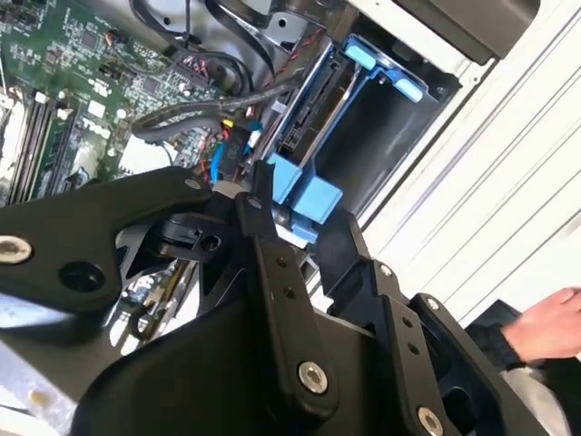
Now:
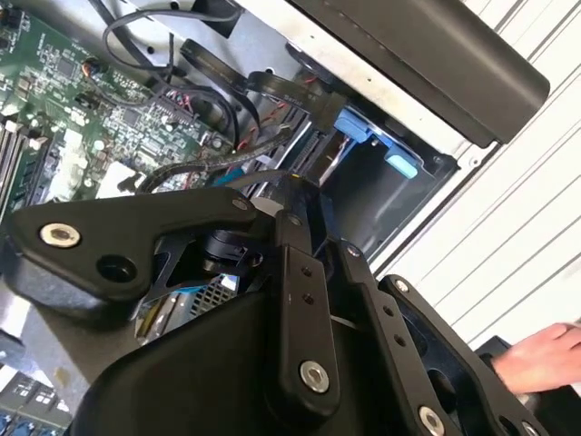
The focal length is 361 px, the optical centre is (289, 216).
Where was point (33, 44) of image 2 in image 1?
[59, 19]
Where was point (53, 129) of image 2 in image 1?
[78, 101]
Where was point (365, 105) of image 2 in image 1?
[373, 32]
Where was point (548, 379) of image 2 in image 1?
[556, 344]
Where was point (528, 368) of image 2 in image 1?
[538, 334]
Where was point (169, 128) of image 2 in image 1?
[186, 94]
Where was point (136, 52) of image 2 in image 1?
[154, 22]
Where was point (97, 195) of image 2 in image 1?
[119, 165]
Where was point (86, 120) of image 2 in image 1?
[109, 91]
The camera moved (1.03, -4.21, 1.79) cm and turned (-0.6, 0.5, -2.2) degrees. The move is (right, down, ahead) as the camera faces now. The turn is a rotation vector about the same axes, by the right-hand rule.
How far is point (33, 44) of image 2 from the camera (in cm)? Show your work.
In image 1: (59, 19)
Lens distortion: small
Corrected for the turn = (59, 19) rotated by (0.6, -0.5, 2.2) degrees = (61, 4)
Disparity in y = 4 - 44 = -40 px
Pixels from centre = 4 - 216 = -212 px
Depth = (focal length * move down - pixels from centre * move ahead) / disparity = (361 * (-4.21) - (-212) * 1.79) / (-40) = (-1519.81 - (-379.48)) / (-40) = -1140.33 / (-40) = 28.5 cm
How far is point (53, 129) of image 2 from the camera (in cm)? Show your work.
In image 1: (78, 101)
Lens distortion: small
Corrected for the turn = (78, 101) rotated by (0.6, -0.5, 2.2) degrees = (78, 88)
Disparity in y = 88 - 129 = -41 px
Pixels from centre = 88 - 216 = -128 px
Depth = (focal length * move down - pixels from centre * move ahead) / disparity = (361 * (-4.21) - (-128) * 1.79) / (-41) = (-1519.81 - (-229.12)) / (-41) = -1290.69 / (-41) = 31.5 cm
